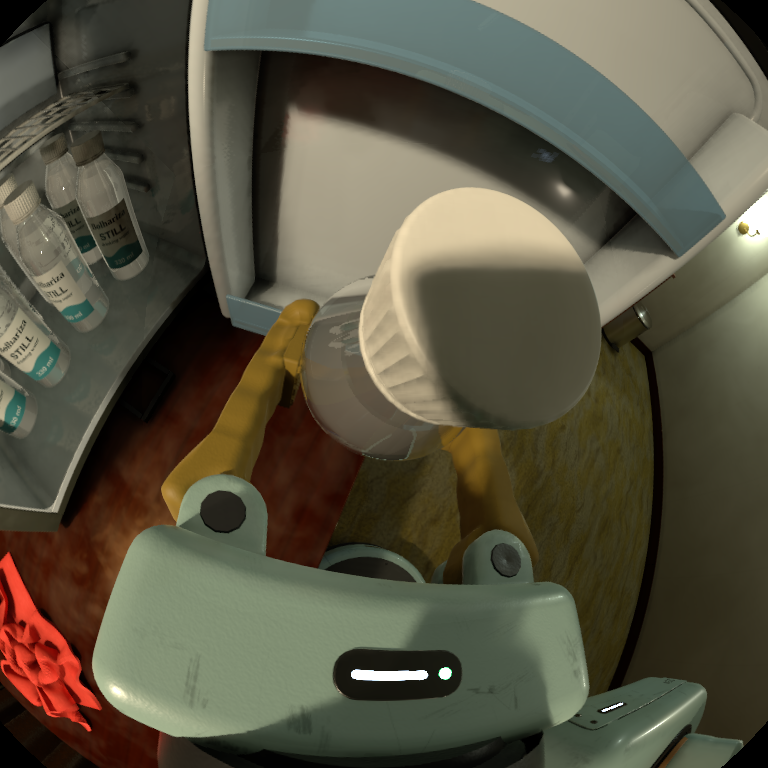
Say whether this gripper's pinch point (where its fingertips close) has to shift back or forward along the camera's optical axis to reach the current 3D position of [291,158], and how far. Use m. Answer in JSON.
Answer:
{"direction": "forward", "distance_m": 0.044}

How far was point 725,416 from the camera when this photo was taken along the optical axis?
1112 millimetres

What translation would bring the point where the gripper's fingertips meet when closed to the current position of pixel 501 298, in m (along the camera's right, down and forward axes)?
(0.016, 0.003, -0.102)

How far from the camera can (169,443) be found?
10.57 inches

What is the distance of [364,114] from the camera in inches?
5.67

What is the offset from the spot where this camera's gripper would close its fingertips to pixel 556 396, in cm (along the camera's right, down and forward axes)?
(2.3, 1.5, -10.1)

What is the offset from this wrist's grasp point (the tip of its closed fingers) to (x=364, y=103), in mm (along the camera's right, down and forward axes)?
(-10, -163, 1)

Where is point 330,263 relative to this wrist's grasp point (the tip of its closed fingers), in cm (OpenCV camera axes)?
(-4.9, -10.2, 14.1)

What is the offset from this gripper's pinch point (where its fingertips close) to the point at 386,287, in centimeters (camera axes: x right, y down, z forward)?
(0.2, 0.3, -10.3)

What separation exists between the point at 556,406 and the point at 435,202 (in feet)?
0.096

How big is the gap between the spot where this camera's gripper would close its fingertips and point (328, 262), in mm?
181

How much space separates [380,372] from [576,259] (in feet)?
0.115

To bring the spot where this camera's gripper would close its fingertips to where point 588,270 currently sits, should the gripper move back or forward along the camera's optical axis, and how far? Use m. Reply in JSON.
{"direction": "forward", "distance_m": 0.063}

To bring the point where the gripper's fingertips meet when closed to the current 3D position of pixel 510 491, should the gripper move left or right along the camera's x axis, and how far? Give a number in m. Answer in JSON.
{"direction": "right", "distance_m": 0.040}

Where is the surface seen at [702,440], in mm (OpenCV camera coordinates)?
(2153, 382, 1254)

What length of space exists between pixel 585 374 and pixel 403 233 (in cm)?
3.0

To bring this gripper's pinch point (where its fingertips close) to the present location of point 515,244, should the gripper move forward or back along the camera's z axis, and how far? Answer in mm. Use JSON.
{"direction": "back", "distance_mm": 100}

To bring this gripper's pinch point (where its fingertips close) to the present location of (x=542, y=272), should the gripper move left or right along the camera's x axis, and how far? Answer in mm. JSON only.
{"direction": "right", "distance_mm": 23}

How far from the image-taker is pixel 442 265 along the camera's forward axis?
32 millimetres

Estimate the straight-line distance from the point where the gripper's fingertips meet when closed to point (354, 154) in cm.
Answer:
15.3
